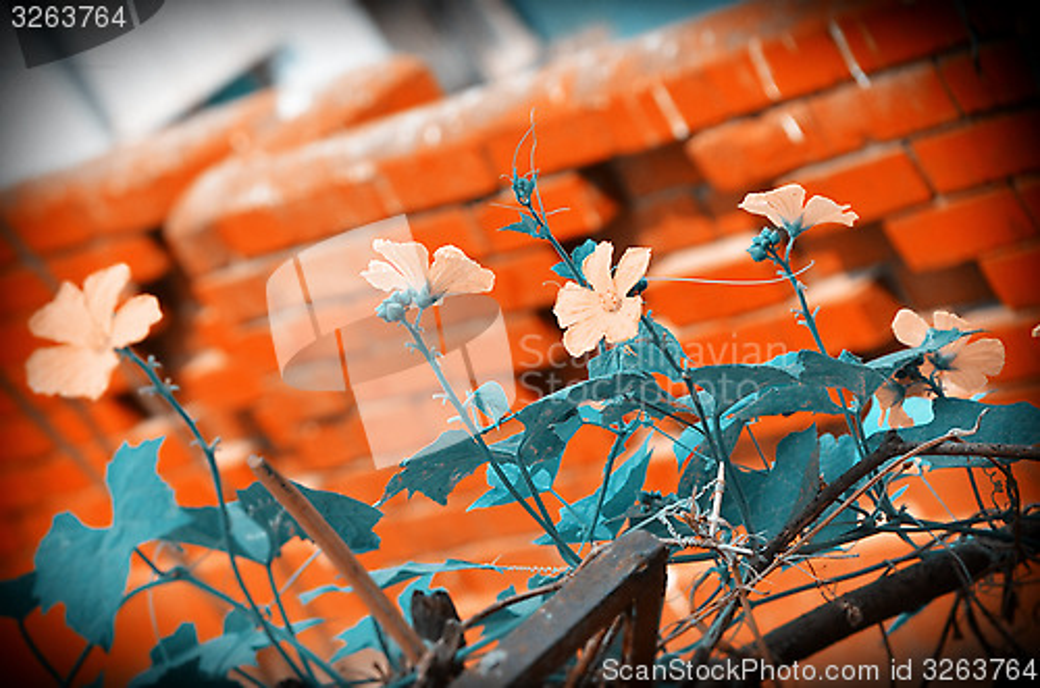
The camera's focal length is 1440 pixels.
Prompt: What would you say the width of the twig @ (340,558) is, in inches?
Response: 0.3in

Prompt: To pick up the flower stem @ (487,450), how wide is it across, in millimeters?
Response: 3mm

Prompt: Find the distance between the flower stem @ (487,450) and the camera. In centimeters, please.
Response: 59.4cm

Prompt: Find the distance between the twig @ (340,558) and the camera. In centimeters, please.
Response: 52.6cm

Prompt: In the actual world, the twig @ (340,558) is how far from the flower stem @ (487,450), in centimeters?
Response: 9.3cm

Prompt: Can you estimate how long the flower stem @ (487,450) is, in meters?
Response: 0.127m

